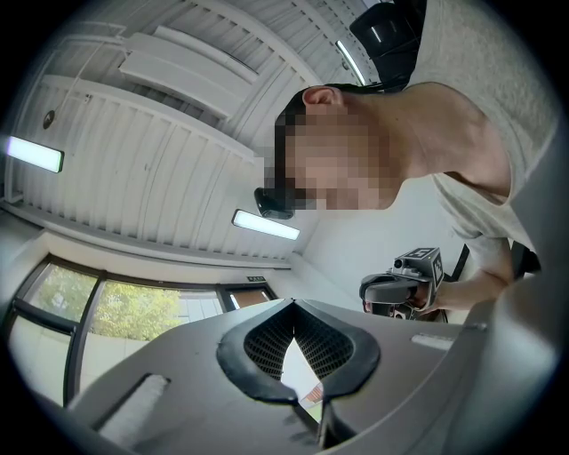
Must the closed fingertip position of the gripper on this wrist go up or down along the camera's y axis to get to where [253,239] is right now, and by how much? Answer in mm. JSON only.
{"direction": "down", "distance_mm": 132}

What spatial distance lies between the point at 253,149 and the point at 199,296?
205.1cm

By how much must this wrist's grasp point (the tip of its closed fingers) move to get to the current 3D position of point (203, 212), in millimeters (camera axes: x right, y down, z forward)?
(-1063, -247, 1421)

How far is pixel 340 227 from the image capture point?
2454mm

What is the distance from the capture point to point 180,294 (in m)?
1.325

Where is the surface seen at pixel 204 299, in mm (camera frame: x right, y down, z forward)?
(-1080, 928, 1472)

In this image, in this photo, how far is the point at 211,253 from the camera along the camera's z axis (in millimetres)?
1738

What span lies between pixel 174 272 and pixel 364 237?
2845mm

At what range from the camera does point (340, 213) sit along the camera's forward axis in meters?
2.529

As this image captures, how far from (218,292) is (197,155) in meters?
1.781

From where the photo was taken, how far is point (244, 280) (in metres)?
2.065

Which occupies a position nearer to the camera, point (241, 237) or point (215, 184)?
point (215, 184)

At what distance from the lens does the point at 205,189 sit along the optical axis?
1.446 m

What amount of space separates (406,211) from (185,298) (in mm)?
3378

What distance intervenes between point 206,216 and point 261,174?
0.930 metres

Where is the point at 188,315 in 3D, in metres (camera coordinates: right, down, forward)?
(-1.101, 0.991, 1.152)

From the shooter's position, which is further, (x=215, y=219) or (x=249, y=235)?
(x=249, y=235)

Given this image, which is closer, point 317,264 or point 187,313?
point 187,313

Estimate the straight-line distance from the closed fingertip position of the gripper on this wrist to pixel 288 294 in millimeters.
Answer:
2155

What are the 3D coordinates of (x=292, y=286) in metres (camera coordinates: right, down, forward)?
(0.088, 0.984, 2.146)

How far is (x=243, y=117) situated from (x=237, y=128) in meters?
0.154

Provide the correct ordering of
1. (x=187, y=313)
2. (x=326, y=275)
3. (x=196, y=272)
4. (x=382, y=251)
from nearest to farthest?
(x=187, y=313)
(x=196, y=272)
(x=382, y=251)
(x=326, y=275)

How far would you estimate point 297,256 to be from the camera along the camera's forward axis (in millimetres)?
2685

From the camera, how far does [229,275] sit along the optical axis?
1.853 meters

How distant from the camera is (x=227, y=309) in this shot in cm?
147.4

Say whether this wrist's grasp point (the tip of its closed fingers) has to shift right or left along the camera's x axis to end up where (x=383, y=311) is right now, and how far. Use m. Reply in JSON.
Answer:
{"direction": "right", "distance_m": 0.174}

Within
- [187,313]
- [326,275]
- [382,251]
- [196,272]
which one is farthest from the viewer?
[326,275]
